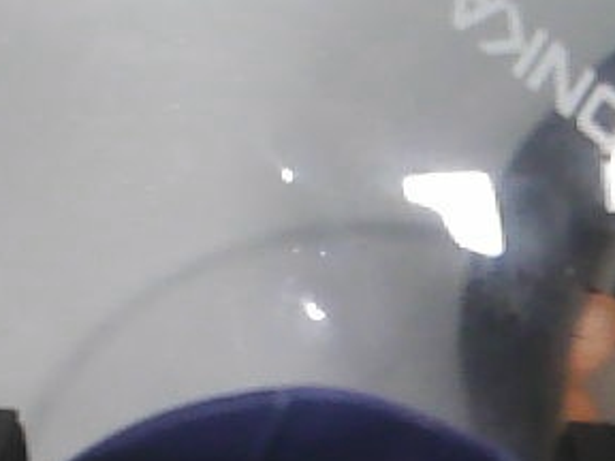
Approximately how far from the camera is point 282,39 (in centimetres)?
27.3

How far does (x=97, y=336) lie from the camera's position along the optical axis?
0.874ft

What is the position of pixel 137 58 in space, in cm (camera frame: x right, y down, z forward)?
(-4.3, -4.4, 26.9)

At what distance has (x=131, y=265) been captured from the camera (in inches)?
10.62

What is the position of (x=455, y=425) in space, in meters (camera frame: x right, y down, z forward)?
(0.037, 0.049, 0.262)

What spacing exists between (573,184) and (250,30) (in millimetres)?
90

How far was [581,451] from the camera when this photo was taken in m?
0.10

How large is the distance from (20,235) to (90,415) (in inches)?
1.92

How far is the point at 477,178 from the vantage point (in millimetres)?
257

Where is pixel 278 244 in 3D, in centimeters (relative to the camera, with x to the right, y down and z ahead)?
(-0.7, 0.4, 27.1)

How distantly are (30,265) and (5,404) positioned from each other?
35mm

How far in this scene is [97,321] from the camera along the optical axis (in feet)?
0.88

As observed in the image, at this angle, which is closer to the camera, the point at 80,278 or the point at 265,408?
the point at 265,408

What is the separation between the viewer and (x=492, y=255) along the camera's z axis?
0.26 metres

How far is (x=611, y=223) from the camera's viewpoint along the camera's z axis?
0.25 m

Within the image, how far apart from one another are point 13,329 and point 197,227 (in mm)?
53

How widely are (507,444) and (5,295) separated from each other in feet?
0.43

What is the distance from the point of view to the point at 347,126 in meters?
0.27
